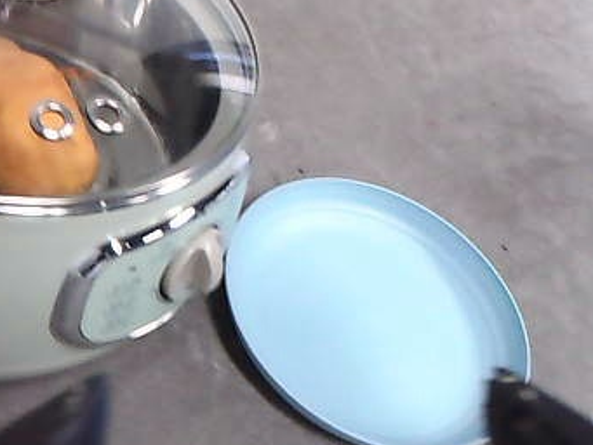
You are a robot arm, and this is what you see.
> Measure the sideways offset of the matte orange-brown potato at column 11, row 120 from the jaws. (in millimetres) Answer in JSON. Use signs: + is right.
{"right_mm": -129}
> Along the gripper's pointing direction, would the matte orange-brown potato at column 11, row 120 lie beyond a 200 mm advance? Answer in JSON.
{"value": true}
